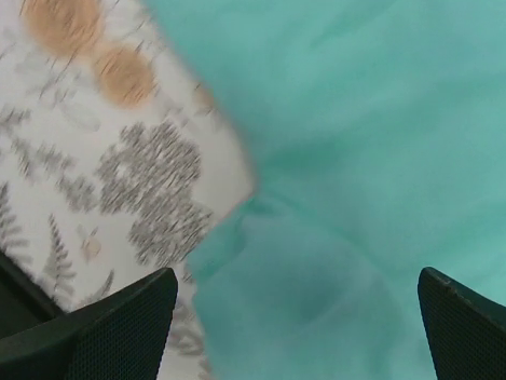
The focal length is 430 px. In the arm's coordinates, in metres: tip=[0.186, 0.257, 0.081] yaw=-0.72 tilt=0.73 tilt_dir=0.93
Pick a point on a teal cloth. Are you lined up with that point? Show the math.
Teal cloth: at (437, 112)
Spot straight below the gripper: (307, 240)
Error right in the image ≈ 0.062 m
Error up in the image ≈ 0.063 m
Image right, in the arm's axes = (cos(yaw), sin(yaw)) = (cos(-0.72), sin(-0.72)) = (0.752, -0.659)
Image up, in the arm's axes = (-sin(yaw), cos(yaw)) = (0.659, 0.752)
Move = error right · image right + error up · image up = 0.062 · (0.752, -0.659) + 0.063 · (0.659, 0.752) = (0.088, 0.007) m
Goal = tip + move = (0.186, 0.257) + (0.088, 0.007) = (0.274, 0.264) m
Length of the move = √(0.088² + 0.007²) = 0.088 m
Lined up (within 0.02 m)? 0.088 ≥ 0.02, so no
